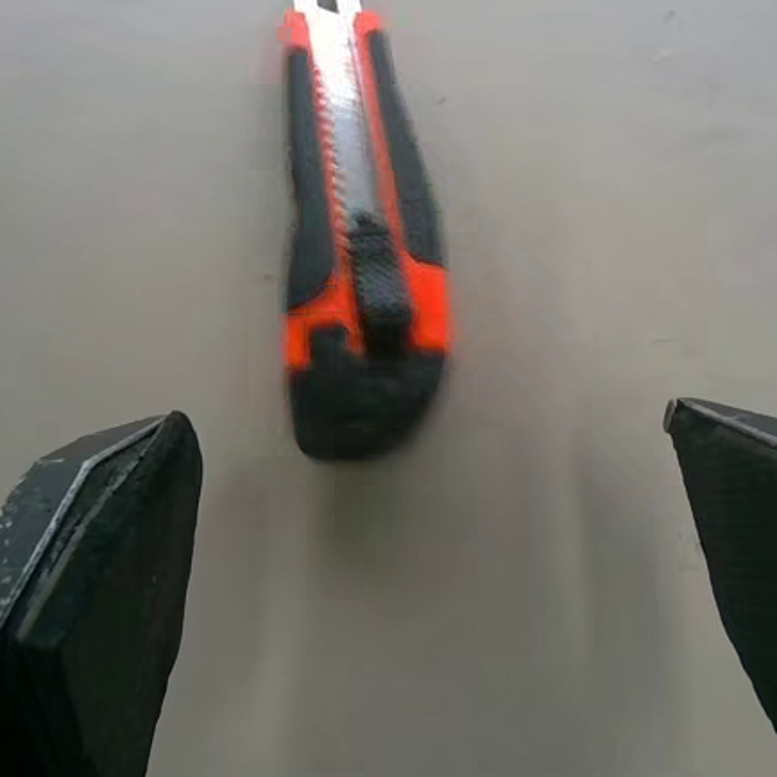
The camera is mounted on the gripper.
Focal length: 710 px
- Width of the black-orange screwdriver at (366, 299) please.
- The black-orange screwdriver at (366, 299): about 34mm.
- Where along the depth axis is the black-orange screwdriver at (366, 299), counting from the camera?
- 153mm, roughly.
